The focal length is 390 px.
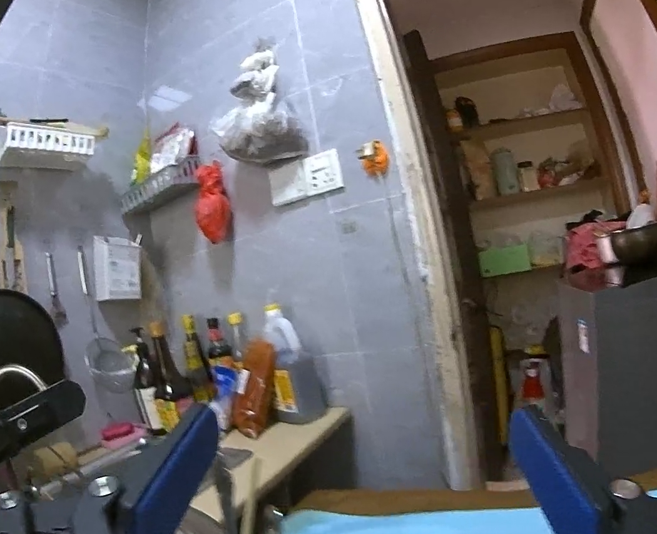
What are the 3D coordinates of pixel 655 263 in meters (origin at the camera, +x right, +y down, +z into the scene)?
(1.033, -0.038, 0.898)

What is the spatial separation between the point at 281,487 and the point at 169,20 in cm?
138.7

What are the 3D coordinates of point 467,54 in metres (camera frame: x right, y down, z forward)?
(0.724, -1.176, 1.765)

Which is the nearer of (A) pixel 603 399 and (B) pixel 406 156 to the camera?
(B) pixel 406 156

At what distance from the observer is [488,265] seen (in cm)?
175.0

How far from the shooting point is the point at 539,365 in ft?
4.889

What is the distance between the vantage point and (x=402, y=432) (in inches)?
29.85

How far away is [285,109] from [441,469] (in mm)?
849

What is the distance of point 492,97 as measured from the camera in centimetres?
186.2

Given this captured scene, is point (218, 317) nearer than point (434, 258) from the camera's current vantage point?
No

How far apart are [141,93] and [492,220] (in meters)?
1.737

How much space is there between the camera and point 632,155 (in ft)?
4.336

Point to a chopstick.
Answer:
[246, 532]

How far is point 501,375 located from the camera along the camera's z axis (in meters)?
1.574

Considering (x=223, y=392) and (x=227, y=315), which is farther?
(x=227, y=315)

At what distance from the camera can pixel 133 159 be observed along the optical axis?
1.038 meters

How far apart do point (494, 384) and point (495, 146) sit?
124.5 centimetres

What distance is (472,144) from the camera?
1871mm
